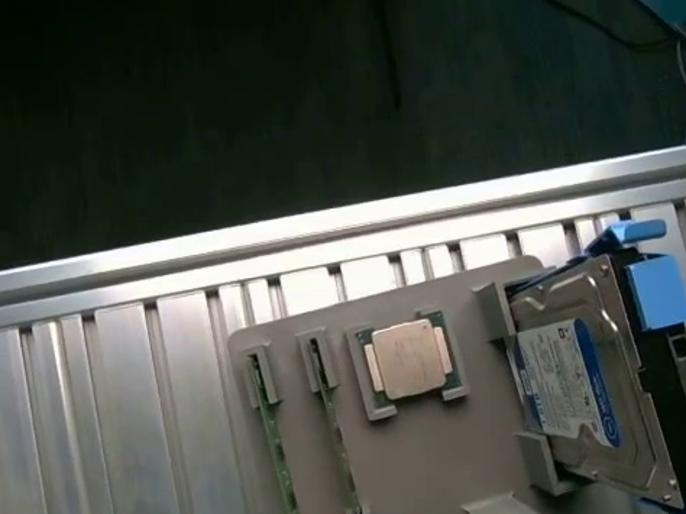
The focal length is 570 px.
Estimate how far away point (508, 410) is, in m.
0.360
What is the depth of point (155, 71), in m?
1.251
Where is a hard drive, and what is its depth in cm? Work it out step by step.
Position in the image: (598, 352)
Endpoints: (581, 259), (638, 494)
Size in pixels = √((638 - 581)² + (494 - 259)²) = 242 px
Actual size ≈ 10.2 cm
Depth = focal length × actual size / size in pixels = 570 × 10.2 / 242 = 24.0 cm
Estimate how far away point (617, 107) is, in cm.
131.7
